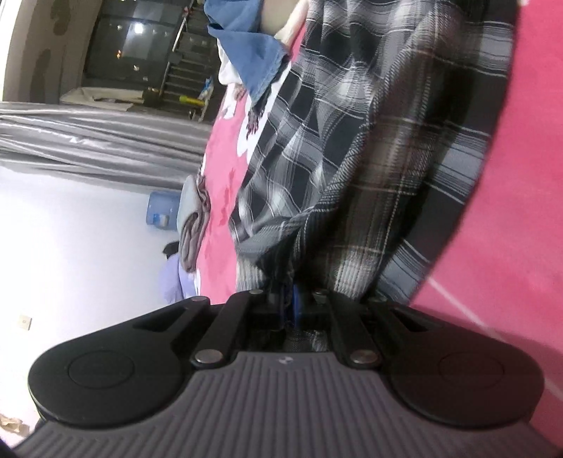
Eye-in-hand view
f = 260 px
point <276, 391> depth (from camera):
46 mm
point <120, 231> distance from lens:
1629 mm
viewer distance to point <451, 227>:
99 mm
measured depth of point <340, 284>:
115 mm
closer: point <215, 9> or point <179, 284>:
Point <215, 9>
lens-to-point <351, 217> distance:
111 mm
